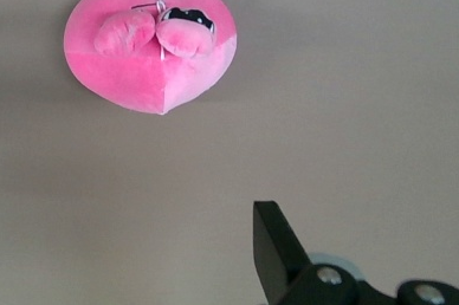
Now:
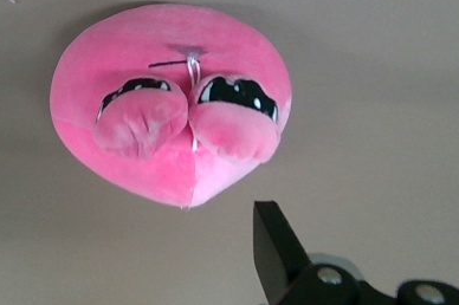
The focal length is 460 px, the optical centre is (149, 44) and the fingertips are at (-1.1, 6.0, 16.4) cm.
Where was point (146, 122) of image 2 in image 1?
[126, 26]
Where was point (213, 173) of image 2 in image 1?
[176, 76]
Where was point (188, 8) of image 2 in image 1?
out of view
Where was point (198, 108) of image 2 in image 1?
[161, 23]
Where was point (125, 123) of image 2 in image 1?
[114, 30]
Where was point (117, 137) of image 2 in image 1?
[109, 41]
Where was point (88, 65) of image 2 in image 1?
[90, 11]
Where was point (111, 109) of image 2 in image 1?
[105, 25]
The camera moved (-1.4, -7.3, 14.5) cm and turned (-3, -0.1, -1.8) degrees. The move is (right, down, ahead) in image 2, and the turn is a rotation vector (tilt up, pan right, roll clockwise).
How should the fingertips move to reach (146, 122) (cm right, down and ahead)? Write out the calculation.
Same point in image 1: (126, 26)
Lens distortion: small
Without the rotation = (126, 26) rotated by (3, 0.1, 1.8) degrees = (128, 1)
Shift in y = 1 - 122 = -121 px
Pixels from centre = 1 - 44 = -43 px
Depth = (focal length * move down - pixels from centre * move ahead) / shift = (460 * (-7.3) - (-43) * 14.5) / (-121) = (-3358 - (-623.5)) / (-121) = -2734.5 / (-121) = 22.6 cm
Right of the camera = (x - centre x) * depth / focal length = (146 - 149) * 22.6 / 460 = -0.1 cm
Down from the camera = (y - centre y) * depth / focal length = (122 - 44) * 22.6 / 460 = 3.8 cm
Offset = (right, down, depth) - fingertips = (-0.1, 3.8, 22.6) - (-1.1, 6.0, 16.4) = (1.0, -2.2, 6.2) cm
Between the fingers? no
